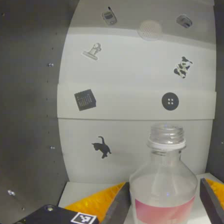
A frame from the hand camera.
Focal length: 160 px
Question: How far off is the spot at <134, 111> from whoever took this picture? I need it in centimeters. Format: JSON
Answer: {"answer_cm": 31.7}

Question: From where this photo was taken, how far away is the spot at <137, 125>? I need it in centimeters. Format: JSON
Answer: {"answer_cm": 32.1}

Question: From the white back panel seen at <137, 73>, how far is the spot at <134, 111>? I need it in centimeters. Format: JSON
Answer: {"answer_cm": 8.9}

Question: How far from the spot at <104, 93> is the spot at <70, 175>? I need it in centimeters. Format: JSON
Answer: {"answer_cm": 23.5}

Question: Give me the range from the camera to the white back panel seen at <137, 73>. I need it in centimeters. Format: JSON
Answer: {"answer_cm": 30.8}

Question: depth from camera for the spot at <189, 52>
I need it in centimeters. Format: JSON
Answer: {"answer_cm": 30.0}

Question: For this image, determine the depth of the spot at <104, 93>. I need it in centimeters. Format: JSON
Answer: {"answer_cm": 31.3}

